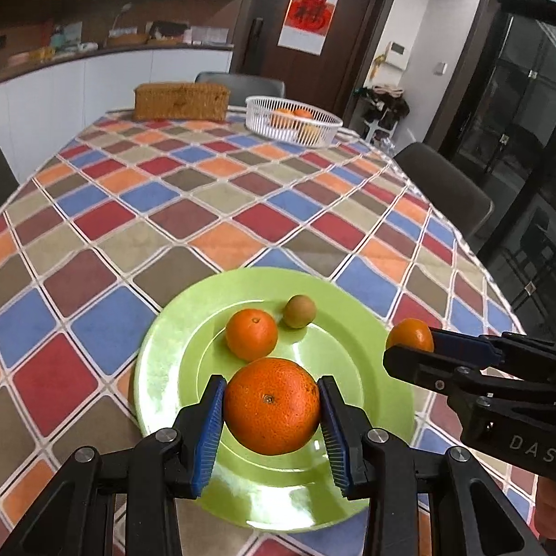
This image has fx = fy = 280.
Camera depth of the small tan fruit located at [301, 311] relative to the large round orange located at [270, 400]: farther.
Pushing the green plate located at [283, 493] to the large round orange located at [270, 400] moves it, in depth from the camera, closer
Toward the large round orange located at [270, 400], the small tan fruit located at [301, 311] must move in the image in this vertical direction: down.
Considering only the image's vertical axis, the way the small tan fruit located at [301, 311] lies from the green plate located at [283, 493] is up.
